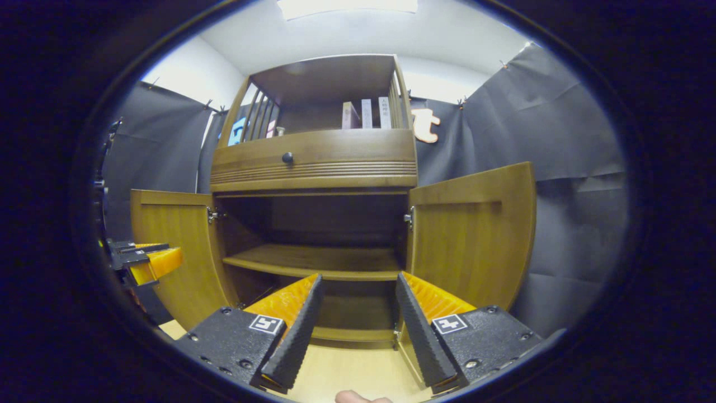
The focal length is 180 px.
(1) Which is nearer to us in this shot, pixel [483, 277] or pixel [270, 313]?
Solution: pixel [270, 313]
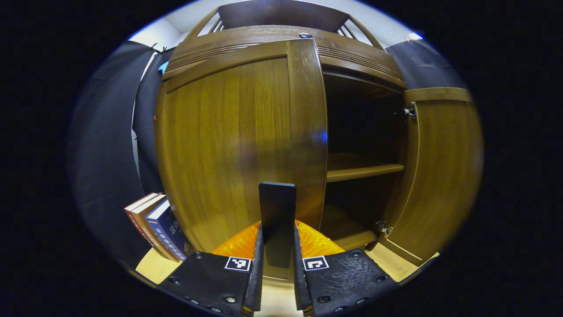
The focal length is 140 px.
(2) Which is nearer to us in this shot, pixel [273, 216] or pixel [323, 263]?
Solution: pixel [323, 263]
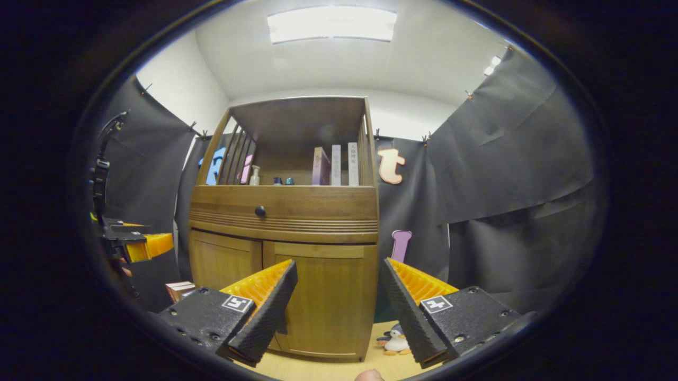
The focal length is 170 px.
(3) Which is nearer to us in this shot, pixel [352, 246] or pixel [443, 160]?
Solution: pixel [352, 246]
